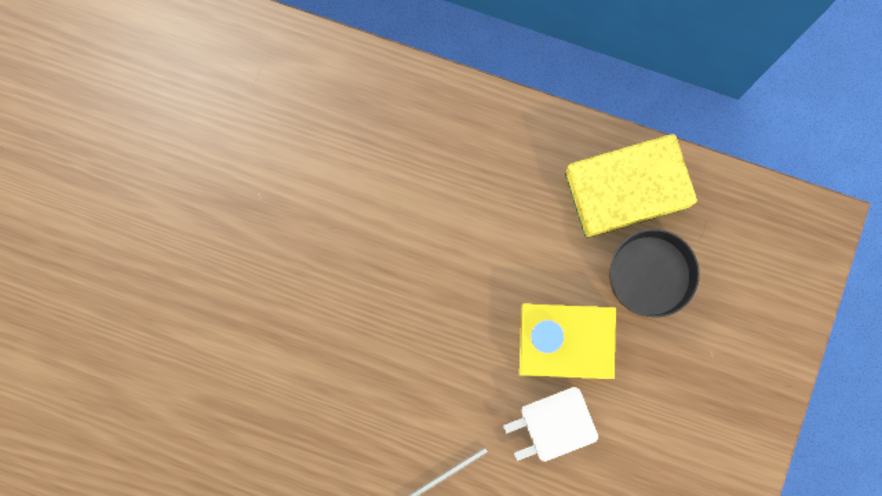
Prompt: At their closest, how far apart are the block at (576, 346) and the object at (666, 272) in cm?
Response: 0.5

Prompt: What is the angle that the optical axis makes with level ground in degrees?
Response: 83

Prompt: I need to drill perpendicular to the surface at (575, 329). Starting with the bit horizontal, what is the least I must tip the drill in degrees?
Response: 90

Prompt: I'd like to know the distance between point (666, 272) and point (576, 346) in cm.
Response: 9.3

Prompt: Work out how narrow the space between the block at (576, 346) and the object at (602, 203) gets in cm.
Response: 5.5

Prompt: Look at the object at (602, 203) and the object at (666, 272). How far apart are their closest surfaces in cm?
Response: 0.9

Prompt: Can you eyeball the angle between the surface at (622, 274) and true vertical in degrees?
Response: 90

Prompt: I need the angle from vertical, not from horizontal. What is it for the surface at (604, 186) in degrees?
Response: 90

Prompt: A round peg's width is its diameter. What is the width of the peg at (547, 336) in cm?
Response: 2.4

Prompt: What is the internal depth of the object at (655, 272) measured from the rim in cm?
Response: 2.1

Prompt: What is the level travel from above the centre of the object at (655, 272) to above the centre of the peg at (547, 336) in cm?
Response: 9.5

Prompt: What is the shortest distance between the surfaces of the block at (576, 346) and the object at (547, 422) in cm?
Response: 0.7

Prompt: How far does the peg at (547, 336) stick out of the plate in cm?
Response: 0.6

